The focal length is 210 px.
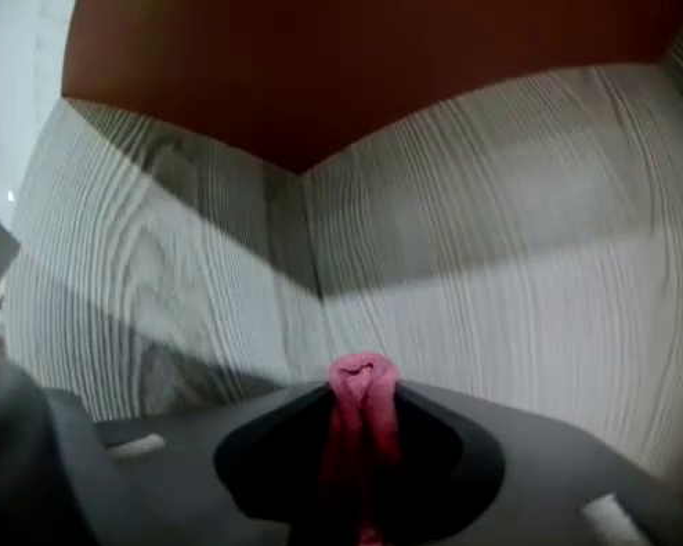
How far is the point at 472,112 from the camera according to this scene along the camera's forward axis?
75 mm

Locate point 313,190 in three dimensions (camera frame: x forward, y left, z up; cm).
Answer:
(12.9, 1.9, 5.3)

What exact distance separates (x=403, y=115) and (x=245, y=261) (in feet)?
0.356

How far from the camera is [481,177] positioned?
0.076 meters

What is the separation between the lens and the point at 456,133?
0.080 metres

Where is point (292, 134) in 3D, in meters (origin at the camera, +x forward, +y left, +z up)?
(0.098, 0.027, 0.072)

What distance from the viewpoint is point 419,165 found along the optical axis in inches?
3.61

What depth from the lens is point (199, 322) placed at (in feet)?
0.229

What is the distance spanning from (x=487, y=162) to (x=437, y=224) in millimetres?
37

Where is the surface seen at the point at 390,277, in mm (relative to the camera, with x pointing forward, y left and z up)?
(102, -24, -2)

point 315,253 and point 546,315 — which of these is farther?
point 315,253

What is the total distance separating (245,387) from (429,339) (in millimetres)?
84

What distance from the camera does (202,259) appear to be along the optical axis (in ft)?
0.248

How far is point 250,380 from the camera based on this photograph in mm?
80

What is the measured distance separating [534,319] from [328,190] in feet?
0.412

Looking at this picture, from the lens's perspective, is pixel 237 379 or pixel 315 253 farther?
pixel 315 253

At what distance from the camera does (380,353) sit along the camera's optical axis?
105 mm

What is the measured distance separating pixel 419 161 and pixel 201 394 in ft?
0.458

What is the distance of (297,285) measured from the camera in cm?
11.6

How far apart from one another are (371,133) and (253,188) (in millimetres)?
71
